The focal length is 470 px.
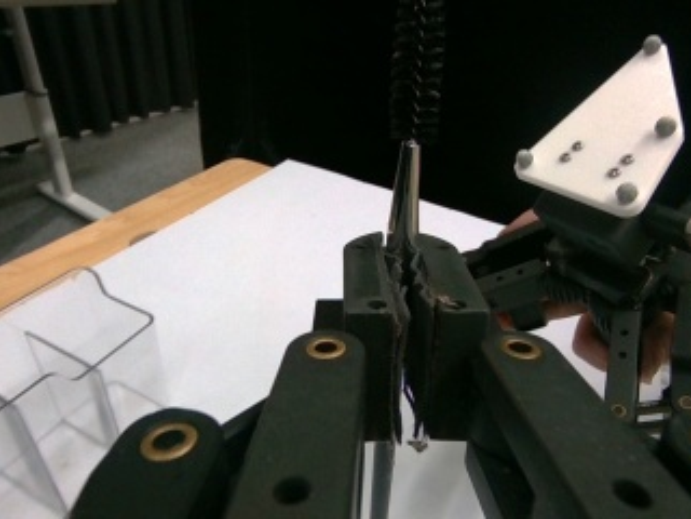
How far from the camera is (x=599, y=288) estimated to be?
0.665 ft

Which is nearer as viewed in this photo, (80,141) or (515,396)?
(515,396)

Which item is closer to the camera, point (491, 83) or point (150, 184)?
point (491, 83)

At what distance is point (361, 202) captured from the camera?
0.61m

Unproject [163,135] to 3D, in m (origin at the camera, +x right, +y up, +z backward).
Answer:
(-0.914, 0.623, -2.358)

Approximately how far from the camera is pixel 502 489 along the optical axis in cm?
7.0

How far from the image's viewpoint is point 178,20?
240.2cm

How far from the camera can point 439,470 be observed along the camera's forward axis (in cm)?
30.8

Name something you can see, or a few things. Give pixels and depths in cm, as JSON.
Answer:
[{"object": "thin black bristle brush", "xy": [417, 65], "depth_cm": 9.7}]

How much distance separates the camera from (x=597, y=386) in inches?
15.11

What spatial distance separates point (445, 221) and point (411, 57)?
502 millimetres

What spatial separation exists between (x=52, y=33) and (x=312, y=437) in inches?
94.88

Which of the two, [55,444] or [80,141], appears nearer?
[55,444]

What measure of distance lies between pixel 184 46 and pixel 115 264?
240.8 cm

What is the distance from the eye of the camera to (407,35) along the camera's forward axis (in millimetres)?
96

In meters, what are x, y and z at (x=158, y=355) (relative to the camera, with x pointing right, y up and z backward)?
(-0.117, -0.060, -0.294)

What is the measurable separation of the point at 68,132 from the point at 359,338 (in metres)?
2.54

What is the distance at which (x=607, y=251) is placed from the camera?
0.628ft
